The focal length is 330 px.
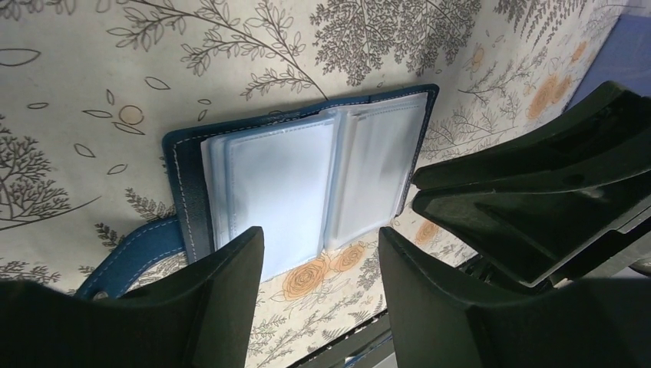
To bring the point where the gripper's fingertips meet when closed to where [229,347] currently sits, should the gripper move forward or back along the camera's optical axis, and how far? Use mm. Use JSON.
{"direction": "back", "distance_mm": 56}

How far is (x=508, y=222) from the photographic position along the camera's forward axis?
6.98 inches

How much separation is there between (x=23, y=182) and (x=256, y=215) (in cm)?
8.5

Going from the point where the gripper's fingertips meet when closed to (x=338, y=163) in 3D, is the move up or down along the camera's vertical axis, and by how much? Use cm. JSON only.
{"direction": "up", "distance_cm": 3.2}

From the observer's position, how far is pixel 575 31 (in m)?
0.292

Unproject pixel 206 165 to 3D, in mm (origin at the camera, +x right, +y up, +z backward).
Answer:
(-48, 9, -131)

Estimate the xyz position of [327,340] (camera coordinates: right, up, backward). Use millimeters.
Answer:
(0, -146, -314)

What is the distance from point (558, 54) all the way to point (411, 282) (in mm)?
312

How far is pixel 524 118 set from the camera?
32.4 cm

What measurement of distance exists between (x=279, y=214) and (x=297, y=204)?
0.011 meters

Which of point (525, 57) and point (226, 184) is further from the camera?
point (525, 57)

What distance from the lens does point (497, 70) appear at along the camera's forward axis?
246 millimetres

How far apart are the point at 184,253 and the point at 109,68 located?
8.8 centimetres

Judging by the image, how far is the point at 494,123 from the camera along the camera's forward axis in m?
0.288

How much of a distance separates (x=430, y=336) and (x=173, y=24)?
120mm

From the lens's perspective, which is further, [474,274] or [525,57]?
[474,274]

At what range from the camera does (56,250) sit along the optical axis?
12.2 centimetres

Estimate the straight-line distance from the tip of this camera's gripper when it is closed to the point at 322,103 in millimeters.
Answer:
60

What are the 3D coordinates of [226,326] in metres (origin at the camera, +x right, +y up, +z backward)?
(-0.028, -0.038, -0.090)

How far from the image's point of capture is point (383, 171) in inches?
8.08

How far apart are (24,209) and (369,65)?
0.501 feet

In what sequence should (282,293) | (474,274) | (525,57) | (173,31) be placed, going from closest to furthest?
(173,31) → (282,293) → (525,57) → (474,274)

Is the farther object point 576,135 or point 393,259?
point 576,135

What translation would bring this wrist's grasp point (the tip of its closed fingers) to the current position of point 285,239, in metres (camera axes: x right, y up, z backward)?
(-0.021, -0.010, -0.033)

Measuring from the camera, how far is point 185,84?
119mm

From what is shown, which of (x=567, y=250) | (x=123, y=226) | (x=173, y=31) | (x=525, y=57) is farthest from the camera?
(x=525, y=57)

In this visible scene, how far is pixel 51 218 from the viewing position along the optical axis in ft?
0.378
